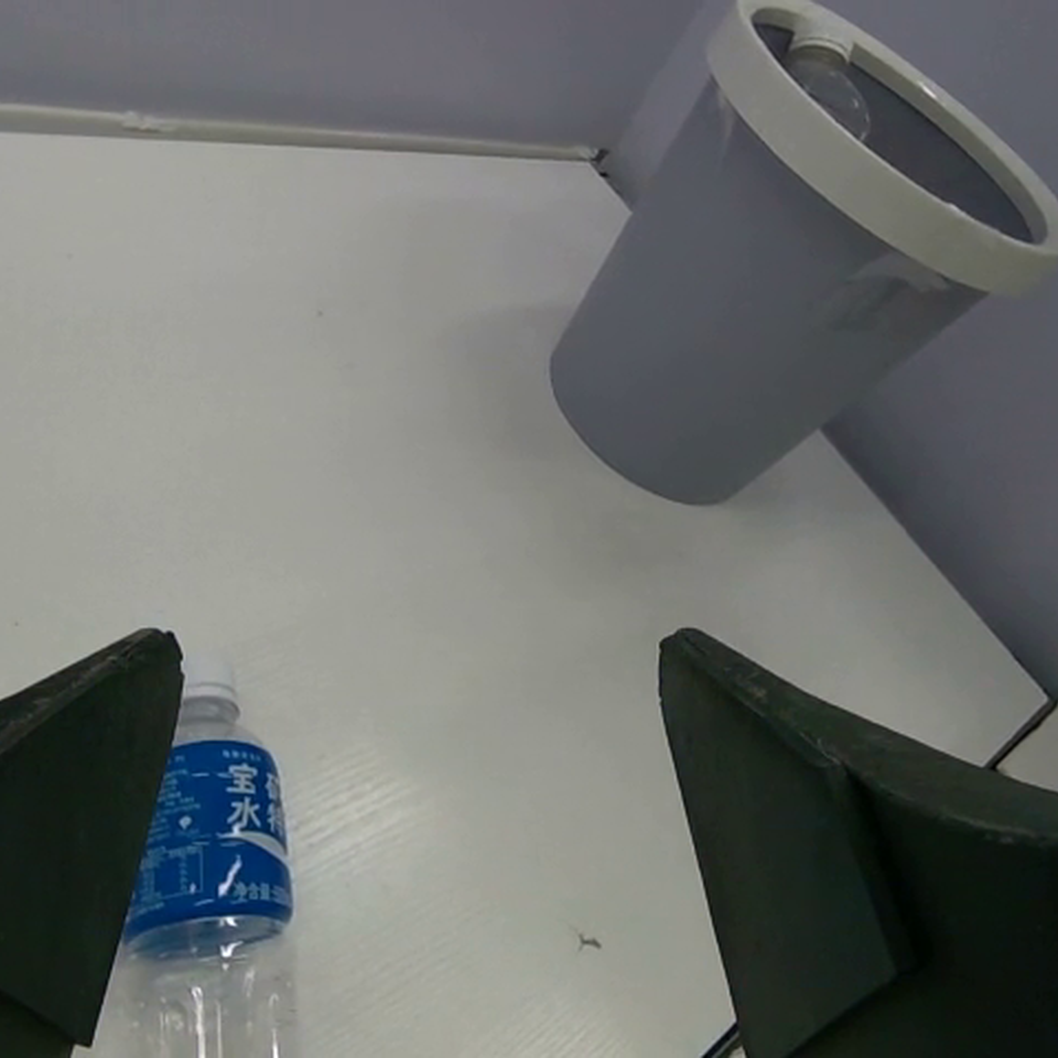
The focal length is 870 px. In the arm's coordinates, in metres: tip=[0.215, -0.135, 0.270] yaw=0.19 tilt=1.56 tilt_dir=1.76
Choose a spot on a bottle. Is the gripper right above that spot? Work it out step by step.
Bottle: pixel (210, 992)
Where the gripper would land: (185, 944)
Offset right in the image ≈ 0.018 m
Offset up in the image ≈ -0.009 m
Image right, in the arm's axes = (cos(yaw), sin(yaw)) = (cos(0.19), sin(0.19)) = (0.982, 0.189)
Image up, in the arm's axes = (-sin(yaw), cos(yaw)) = (-0.189, 0.982)
Move = offset right · image right + offset up · image up = 0.018 · (0.982, 0.189) + (-0.009) · (-0.189, 0.982) = (0.019, -0.005) m
Target = tip + move = (0.215, -0.135) + (0.019, -0.005) = (0.234, -0.140) m
Length of the move = √(0.019² + (-0.005)²) = 0.01965 m
Lined up (within 0.02 m)? 0.01965 < 0.02, so yes
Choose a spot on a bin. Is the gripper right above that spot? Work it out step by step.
Bin: pixel (792, 254)
Where the gripper would land: (185, 944)
Offset right in the image ≈ 0.245 m
Offset up in the image ≈ 0.350 m
Image right, in the arm's axes = (cos(yaw), sin(yaw)) = (cos(0.19), sin(0.19)) = (0.982, 0.189)
Image up, in the arm's axes = (-sin(yaw), cos(yaw)) = (-0.189, 0.982)
Move = offset right · image right + offset up · image up = 0.245 · (0.982, 0.189) + 0.350 · (-0.189, 0.982) = (0.174, 0.390) m
Target = tip + move = (0.215, -0.135) + (0.174, 0.390) = (0.389, 0.255) m
Length of the move = √(0.174² + 0.390²) = 0.427 m
Lined up (within 0.02 m)? 0.427 ≥ 0.02, so no
